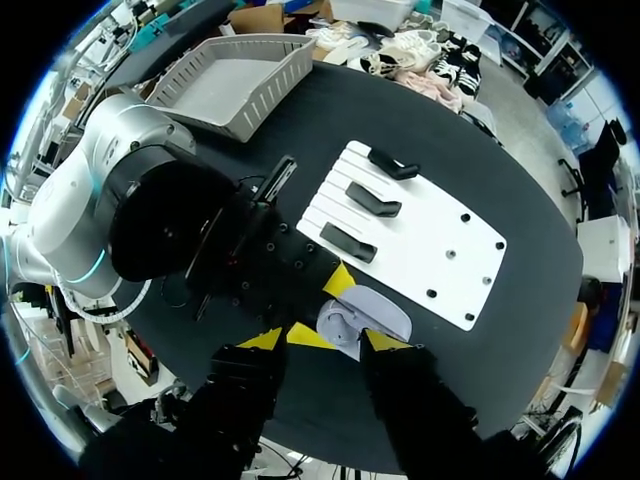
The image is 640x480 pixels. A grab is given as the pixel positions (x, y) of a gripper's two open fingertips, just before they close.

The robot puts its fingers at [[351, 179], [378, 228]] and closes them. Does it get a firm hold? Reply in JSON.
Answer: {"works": true}

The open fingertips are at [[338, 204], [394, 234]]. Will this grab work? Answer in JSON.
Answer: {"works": false, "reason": "slips"}

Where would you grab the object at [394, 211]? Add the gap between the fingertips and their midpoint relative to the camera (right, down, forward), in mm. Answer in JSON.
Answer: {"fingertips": [[362, 218], [377, 191]], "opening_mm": 42, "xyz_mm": [59, -60, 261]}

